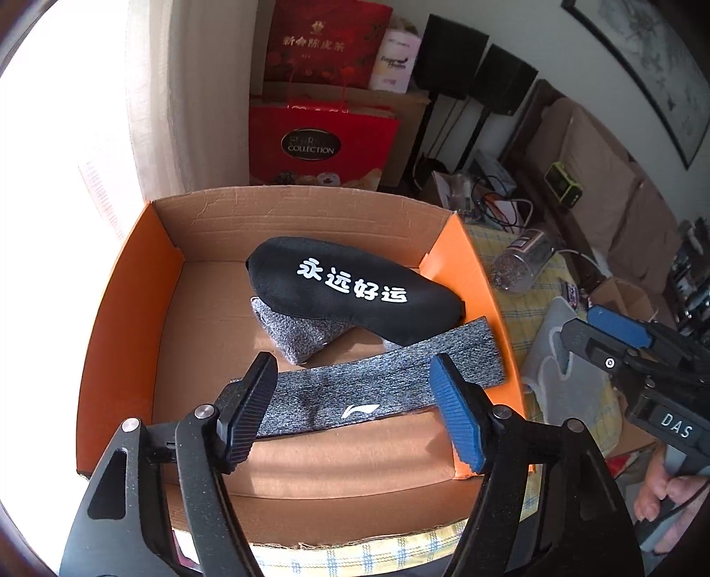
Depth to the spot at [355, 233], please.
That's 27.4 cm.

From where the camera sits, does the spot at [253, 246] lie nearer than the spot at [218, 169]?
yes

What distance separates the spot at [192, 310] from the camera?
I'd say 23.8 cm.

What's the distance to the spot at [275, 86] from the camera position?
The depth is 43.0 cm.

